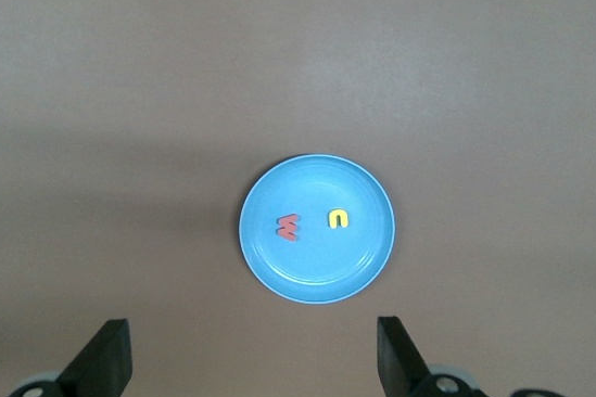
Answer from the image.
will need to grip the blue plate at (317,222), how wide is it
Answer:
7.7 inches
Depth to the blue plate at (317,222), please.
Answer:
21.7 inches
